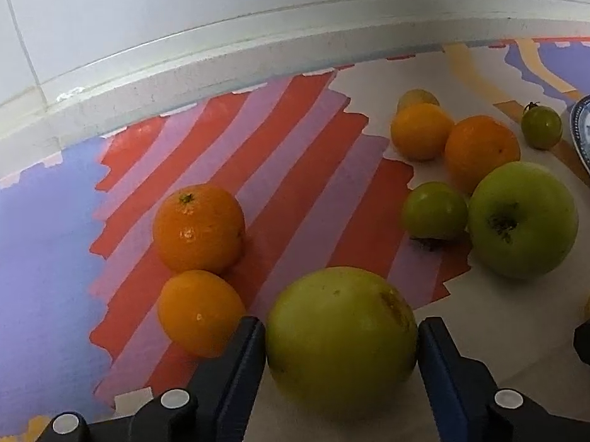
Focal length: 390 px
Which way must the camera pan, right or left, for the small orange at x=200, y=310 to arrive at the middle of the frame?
Left
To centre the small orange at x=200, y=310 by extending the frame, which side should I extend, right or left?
Left
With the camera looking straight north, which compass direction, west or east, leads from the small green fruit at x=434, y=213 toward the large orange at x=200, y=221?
West
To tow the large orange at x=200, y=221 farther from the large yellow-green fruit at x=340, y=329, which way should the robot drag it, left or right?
Left
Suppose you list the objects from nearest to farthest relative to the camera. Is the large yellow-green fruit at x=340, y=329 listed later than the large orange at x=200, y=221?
No
